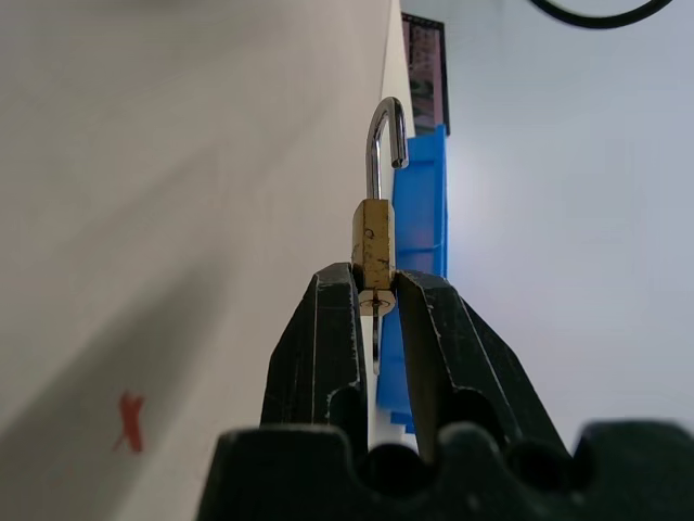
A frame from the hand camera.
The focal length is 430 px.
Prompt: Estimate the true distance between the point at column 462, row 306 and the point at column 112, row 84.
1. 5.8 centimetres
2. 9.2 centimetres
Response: 2

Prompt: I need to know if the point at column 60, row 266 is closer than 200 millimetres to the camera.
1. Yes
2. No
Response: 1

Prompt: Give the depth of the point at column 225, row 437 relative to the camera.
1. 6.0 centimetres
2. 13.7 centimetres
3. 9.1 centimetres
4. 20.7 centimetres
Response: 1

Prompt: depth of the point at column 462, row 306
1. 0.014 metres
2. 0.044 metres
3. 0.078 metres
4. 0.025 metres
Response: 3

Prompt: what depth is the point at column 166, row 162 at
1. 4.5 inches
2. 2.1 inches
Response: 1

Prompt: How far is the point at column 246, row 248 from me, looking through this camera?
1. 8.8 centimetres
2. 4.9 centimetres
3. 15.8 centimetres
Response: 3

